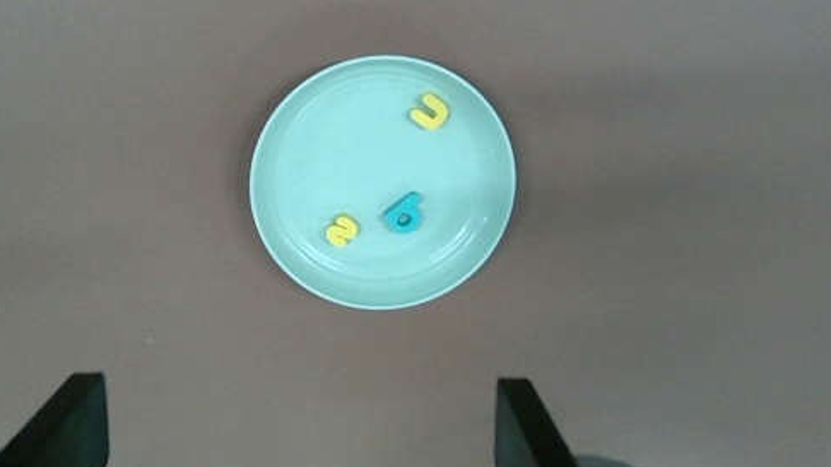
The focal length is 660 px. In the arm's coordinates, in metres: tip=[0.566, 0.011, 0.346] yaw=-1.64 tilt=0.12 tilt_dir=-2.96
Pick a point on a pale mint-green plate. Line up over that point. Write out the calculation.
Pale mint-green plate: at (341, 149)
Spot straight below the gripper: (317, 125)
Error right in the picture ≈ 0.017 m
Error up in the picture ≈ -0.019 m
Picture right, in the arm's axes = (cos(yaw), sin(yaw)) = (cos(-1.64), sin(-1.64)) = (-0.069, -0.998)
Picture up, in the arm's axes = (-sin(yaw), cos(yaw)) = (0.998, -0.069)
Move = error right × picture right + error up × picture up = 0.017 × (-0.069, -0.998) + (-0.019) × (0.998, -0.069) = (-0.020, -0.016) m
Goal = tip + move = (0.566, 0.011) + (-0.020, -0.016) = (0.546, -0.005) m
Distance to move = √((-0.020)² + (-0.016)²) = 0.026 m
Lined up to begin with (within 0.02 m)? 0.026 ≥ 0.02, so no
